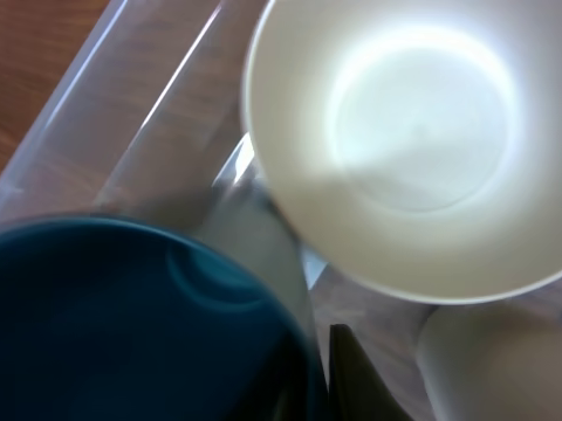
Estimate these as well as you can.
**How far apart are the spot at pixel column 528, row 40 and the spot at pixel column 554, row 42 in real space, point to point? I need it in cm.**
1.3 centimeters

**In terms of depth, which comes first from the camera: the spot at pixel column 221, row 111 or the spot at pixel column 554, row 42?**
the spot at pixel column 554, row 42

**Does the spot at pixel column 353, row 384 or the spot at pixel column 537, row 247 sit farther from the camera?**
the spot at pixel column 537, row 247

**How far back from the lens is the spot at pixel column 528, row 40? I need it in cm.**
18.1 centimeters

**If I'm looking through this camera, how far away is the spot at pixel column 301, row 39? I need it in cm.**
18.2 centimeters

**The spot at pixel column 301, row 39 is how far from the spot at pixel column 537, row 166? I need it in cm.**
13.6 centimeters

